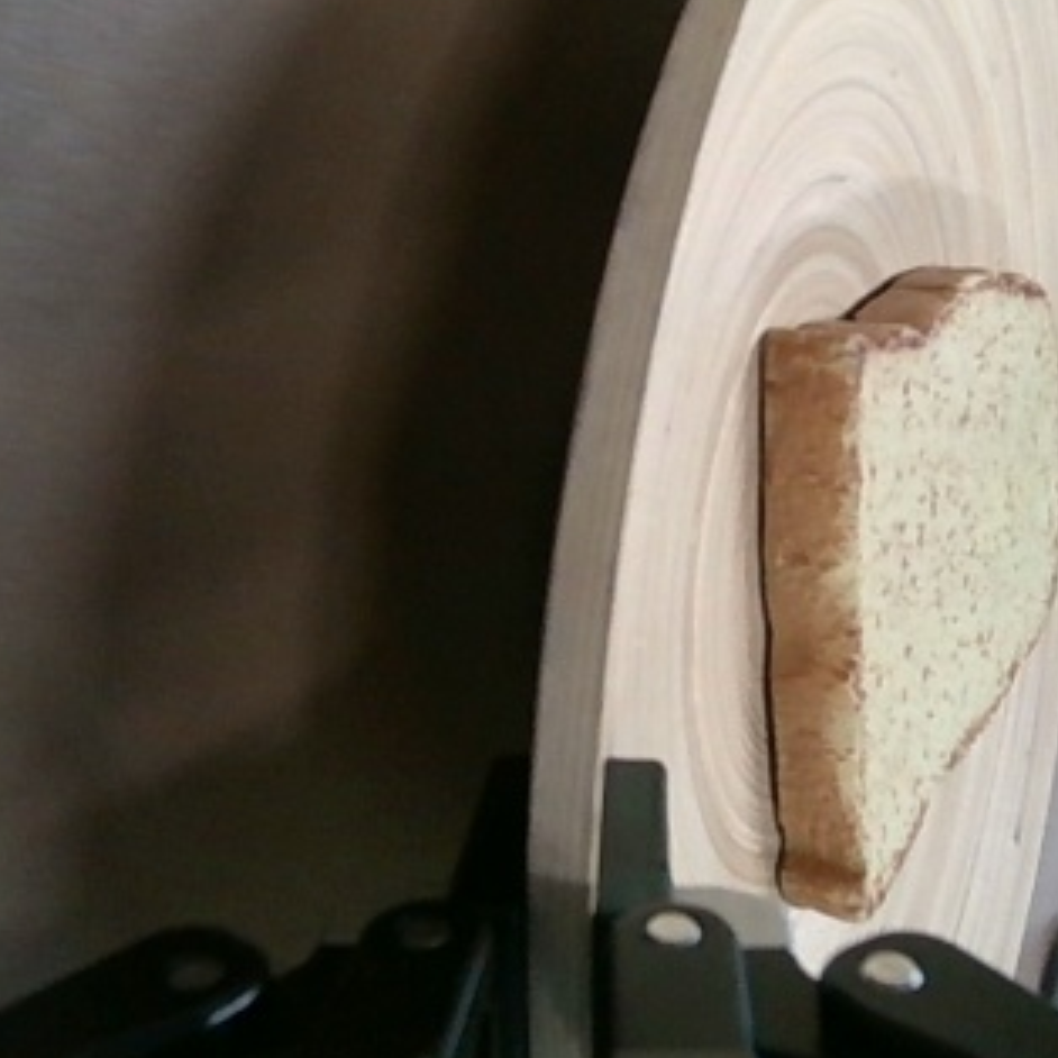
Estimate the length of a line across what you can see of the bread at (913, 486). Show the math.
Physical size ≈ 12.0 cm
Edge pixels: (913, 271), (913, 847)
Apparent size = 847 - 271 = 576 px
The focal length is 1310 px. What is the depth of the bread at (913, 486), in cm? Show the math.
Distance = focal length × physical size / apparent size = 1310 × 12.0 / 576 = 27.3 cm
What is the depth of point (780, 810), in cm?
24.5
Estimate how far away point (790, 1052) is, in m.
0.109
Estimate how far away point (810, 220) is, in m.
0.240
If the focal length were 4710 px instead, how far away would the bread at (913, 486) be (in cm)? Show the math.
Distance = focal length × physical size / apparent size = 4710 × 12.0 / 576 = 98.1 cm
